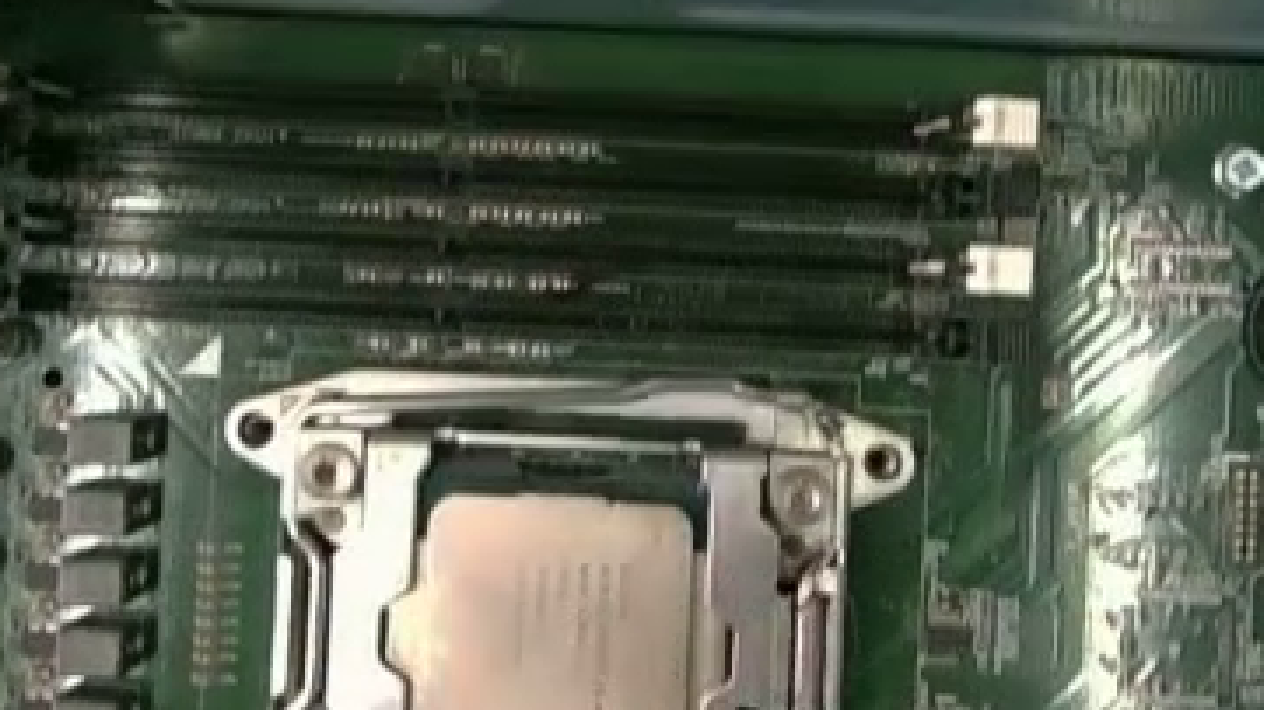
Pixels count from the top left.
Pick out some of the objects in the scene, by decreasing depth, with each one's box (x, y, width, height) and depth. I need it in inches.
- silver screw: [298, 444, 63, 56], 8.1 in
- silver screw: [770, 465, 63, 63], 8.0 in

